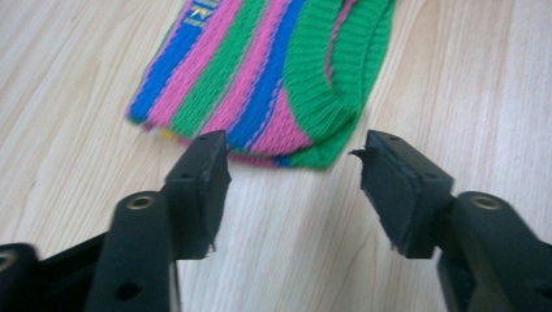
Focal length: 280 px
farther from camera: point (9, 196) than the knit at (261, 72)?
yes
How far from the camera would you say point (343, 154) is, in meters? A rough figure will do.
roughly 0.15 m
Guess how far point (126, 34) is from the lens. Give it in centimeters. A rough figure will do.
roughly 23 cm
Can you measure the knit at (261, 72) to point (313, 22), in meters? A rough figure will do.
roughly 0.04 m
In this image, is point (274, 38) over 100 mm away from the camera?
yes
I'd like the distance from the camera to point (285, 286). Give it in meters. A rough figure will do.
roughly 0.13 m
